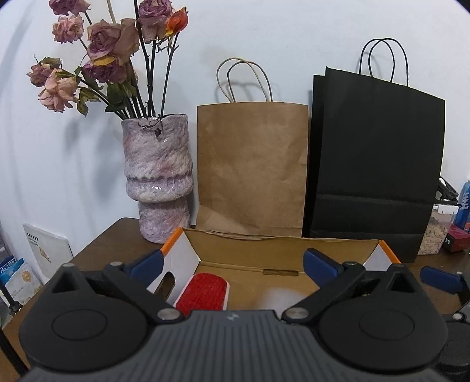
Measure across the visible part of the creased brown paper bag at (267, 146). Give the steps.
True span ≈ 20.3 cm
Edges: (197, 145), (307, 148)
Apparent span = sqrt((307 - 197)^2 + (148 - 145)^2) = 110 px
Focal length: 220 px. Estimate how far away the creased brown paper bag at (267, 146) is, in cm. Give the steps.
Distance = focal length * true span / apparent span = 220 * 20.3 / 110 = 40.6 cm
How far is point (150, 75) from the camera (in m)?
0.27
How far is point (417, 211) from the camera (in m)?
0.30
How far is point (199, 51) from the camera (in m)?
0.38
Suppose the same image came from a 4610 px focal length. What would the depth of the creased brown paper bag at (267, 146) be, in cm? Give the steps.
Distance = focal length * true span / apparent span = 4610 * 20.3 / 110 = 850.8 cm
